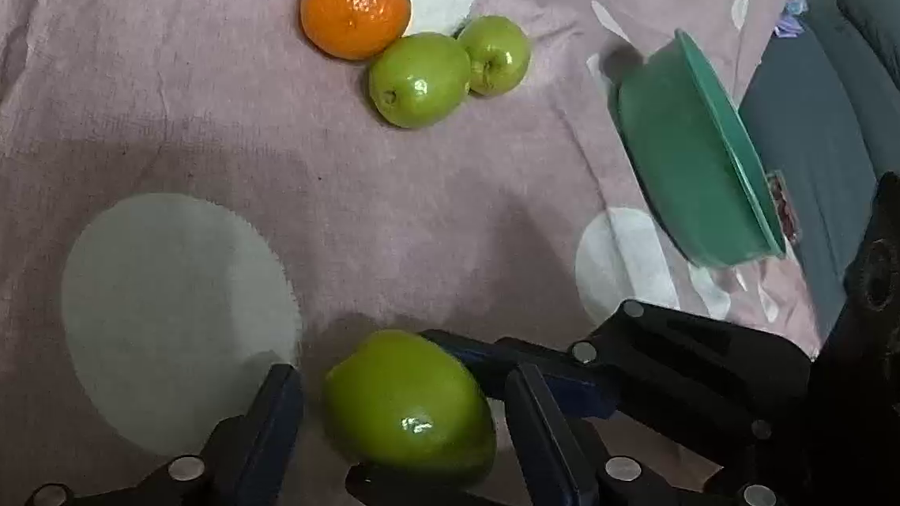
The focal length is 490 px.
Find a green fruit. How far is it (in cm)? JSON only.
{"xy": [393, 421], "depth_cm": 10.1}
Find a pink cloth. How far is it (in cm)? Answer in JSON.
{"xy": [92, 65], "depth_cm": 11.2}
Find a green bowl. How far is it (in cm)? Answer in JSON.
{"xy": [678, 151], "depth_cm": 28.2}
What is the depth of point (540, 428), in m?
0.089
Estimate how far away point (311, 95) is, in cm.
16.9
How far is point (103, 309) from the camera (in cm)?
9.9
